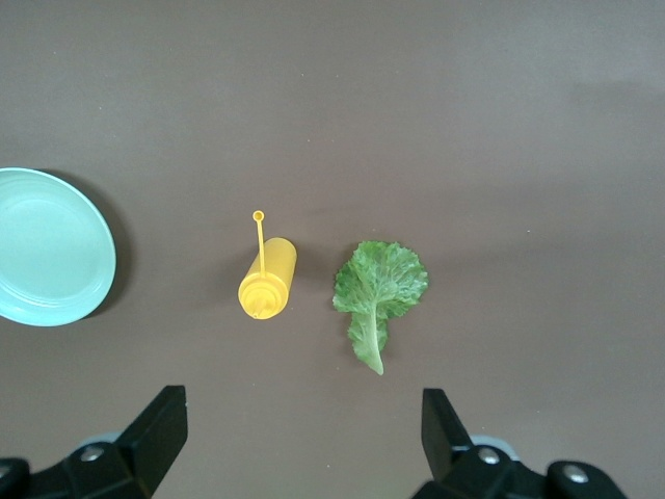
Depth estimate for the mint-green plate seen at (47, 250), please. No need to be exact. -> Looks like 502 millimeters.
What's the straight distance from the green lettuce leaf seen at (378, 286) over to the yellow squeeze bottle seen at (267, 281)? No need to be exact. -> Roughly 183 millimeters.
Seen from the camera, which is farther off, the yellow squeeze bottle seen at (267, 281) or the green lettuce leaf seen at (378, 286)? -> The green lettuce leaf, by depth.
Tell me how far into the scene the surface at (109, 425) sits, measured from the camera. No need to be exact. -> Approximately 580 millimeters.
